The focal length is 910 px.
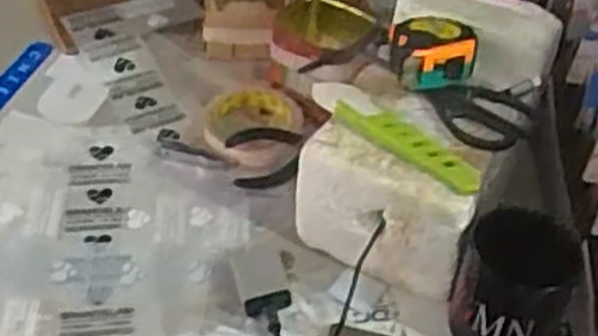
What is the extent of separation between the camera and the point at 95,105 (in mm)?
922

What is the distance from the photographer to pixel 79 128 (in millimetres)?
881

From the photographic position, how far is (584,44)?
2.653 ft

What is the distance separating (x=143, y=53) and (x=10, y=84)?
0.142 meters

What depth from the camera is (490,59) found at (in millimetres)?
778

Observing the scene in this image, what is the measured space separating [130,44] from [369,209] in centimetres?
38.8

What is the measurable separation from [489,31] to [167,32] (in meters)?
0.371

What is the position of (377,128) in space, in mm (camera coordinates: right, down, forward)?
(62, -32, 716)

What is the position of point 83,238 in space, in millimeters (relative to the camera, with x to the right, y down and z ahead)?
(-187, 61, 788)

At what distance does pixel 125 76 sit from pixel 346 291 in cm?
35.1

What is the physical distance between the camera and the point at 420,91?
742mm

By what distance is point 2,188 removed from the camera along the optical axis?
816 mm

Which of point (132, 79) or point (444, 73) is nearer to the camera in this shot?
point (444, 73)

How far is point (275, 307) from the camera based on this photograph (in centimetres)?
72.8

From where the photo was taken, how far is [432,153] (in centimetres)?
69.9

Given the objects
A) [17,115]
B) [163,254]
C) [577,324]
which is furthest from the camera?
[17,115]

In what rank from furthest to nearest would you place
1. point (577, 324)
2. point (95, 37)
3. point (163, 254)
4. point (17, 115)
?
point (95, 37) > point (17, 115) > point (163, 254) > point (577, 324)

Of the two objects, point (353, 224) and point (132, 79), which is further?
point (132, 79)

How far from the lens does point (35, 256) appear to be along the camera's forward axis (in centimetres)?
76.8

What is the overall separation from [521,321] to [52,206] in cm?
41.4

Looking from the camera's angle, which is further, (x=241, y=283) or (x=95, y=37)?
(x=95, y=37)

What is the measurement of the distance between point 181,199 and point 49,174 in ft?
0.412

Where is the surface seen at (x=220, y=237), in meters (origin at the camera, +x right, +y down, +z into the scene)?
(-0.068, 0.060, 0.790)
